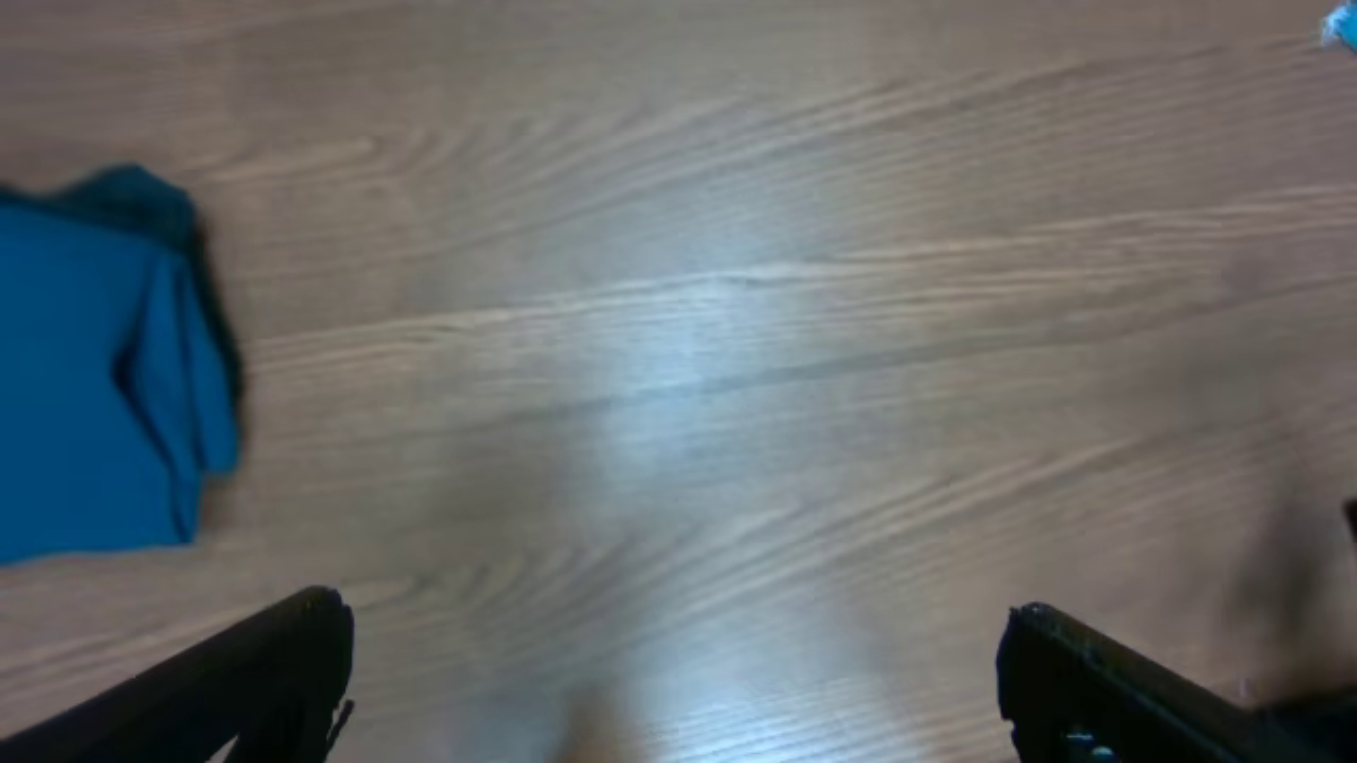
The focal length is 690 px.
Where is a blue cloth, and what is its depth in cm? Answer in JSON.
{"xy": [115, 348], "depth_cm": 32.7}
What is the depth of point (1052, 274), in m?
0.499
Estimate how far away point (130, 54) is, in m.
0.434
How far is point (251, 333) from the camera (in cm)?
43.0
